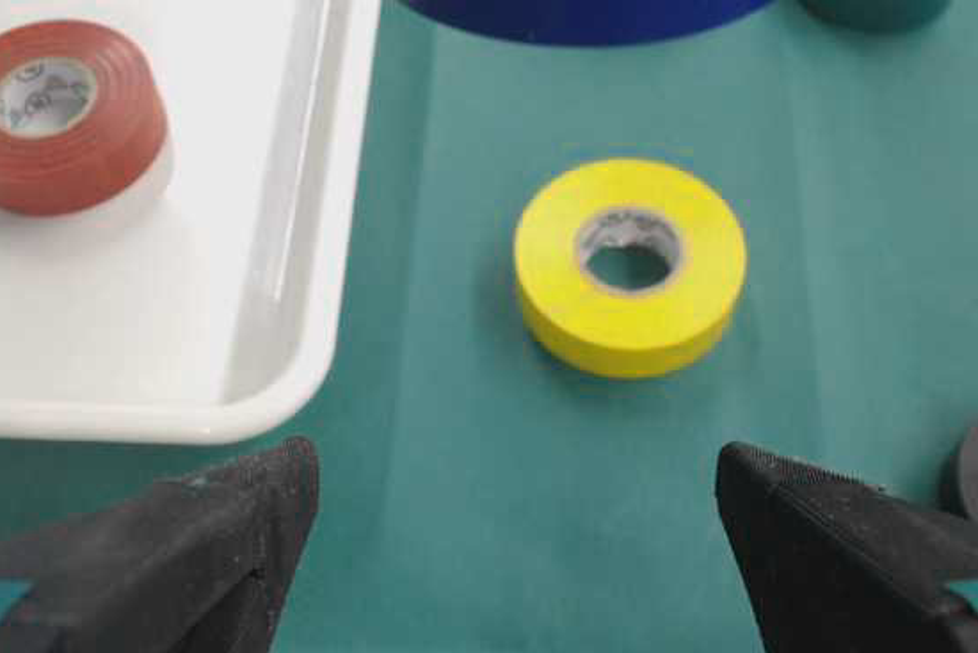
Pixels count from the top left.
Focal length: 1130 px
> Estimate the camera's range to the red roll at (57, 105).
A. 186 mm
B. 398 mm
B. 398 mm
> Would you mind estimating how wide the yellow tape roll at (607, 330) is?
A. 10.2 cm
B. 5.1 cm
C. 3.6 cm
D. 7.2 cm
D. 7.2 cm
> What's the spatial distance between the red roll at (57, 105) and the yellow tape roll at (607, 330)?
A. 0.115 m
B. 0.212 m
B. 0.212 m
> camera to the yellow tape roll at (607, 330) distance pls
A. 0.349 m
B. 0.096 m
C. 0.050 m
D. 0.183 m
A. 0.349 m
